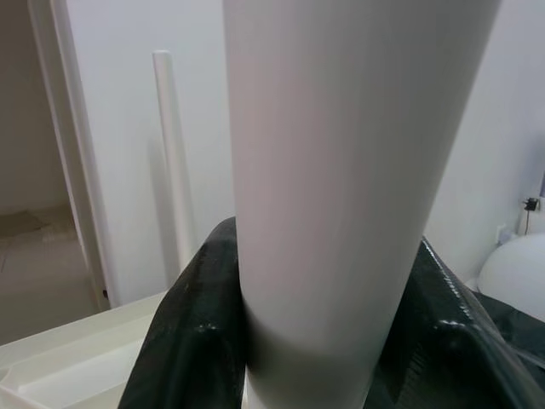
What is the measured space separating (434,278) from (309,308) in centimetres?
2.4

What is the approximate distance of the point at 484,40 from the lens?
0.168ft

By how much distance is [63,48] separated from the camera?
0.477m

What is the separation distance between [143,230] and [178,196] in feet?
0.440

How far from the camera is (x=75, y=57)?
477 millimetres

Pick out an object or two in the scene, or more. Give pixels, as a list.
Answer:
- leg (341, 171)

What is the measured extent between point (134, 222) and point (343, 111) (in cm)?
57.7

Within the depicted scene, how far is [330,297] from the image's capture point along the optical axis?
0.179ft

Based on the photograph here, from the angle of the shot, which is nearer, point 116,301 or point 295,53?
point 295,53

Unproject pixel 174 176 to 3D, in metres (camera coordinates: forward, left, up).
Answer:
(0.482, 0.146, 0.039)

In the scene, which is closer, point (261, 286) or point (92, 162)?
point (261, 286)

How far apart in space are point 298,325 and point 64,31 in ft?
1.880

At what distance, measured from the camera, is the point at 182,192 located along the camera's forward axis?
0.490 metres

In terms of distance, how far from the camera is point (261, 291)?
0.189 ft

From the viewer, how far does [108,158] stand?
523mm

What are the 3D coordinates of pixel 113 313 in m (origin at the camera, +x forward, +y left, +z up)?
(0.540, 0.262, -0.172)

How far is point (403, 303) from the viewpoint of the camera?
0.198ft
